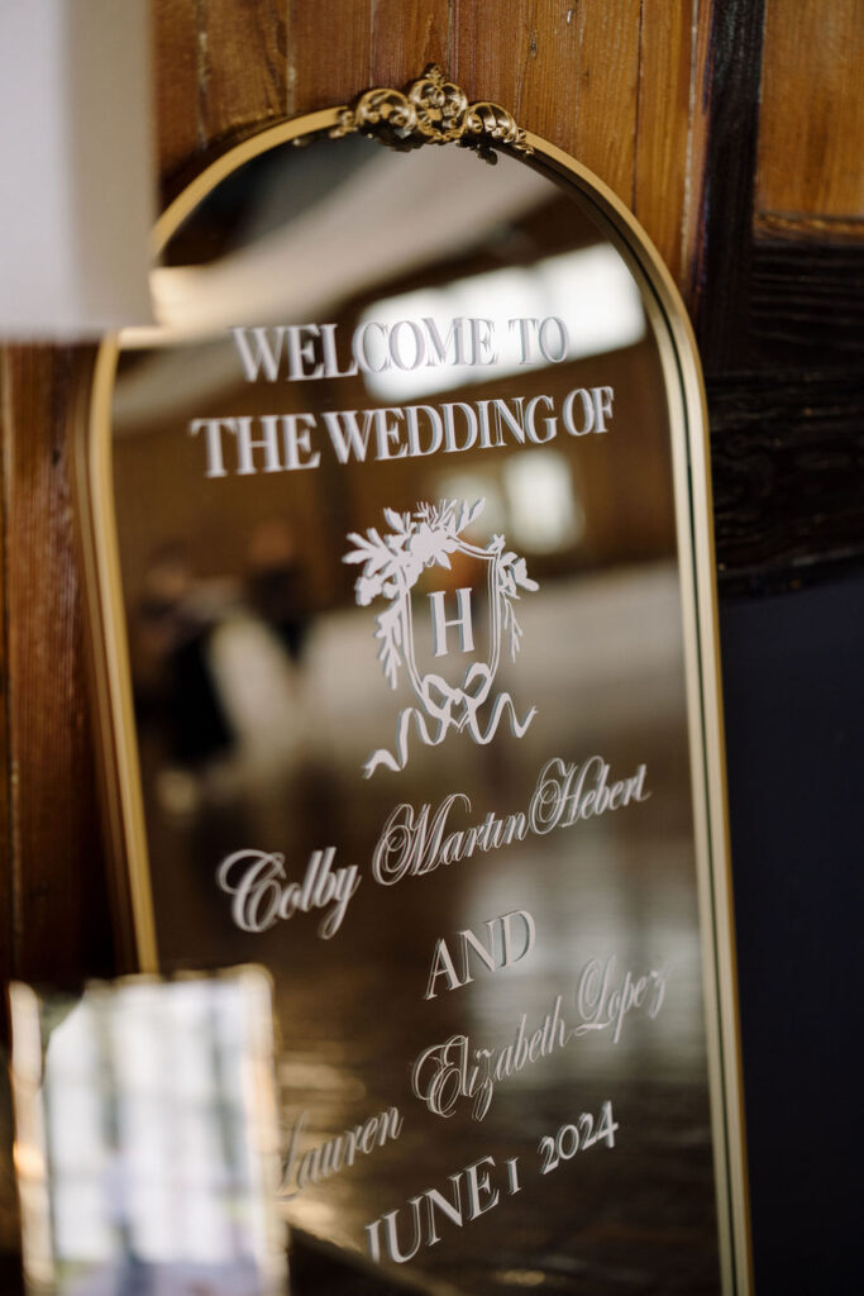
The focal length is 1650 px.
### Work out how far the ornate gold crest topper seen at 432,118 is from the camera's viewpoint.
about 1.5m

